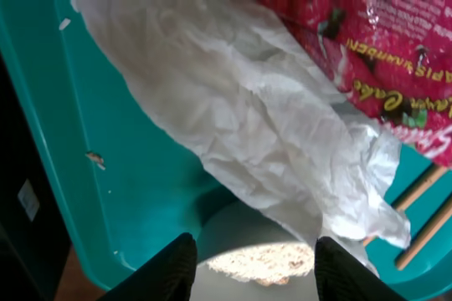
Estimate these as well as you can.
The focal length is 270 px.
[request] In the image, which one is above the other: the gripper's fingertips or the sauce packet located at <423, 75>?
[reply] In the image, the sauce packet located at <423, 75> is above the gripper's fingertips.
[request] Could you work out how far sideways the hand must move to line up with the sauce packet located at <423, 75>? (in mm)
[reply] Relative to the jaws, the side-to-side position of the sauce packet located at <423, 75> is 52 millimeters right.
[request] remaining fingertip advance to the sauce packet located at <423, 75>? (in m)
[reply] In the pointing direction, the distance still to close between the jaws and the sauce packet located at <423, 75> is 0.014 meters.
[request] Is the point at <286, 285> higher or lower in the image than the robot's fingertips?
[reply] The point at <286, 285> is lower in the image.
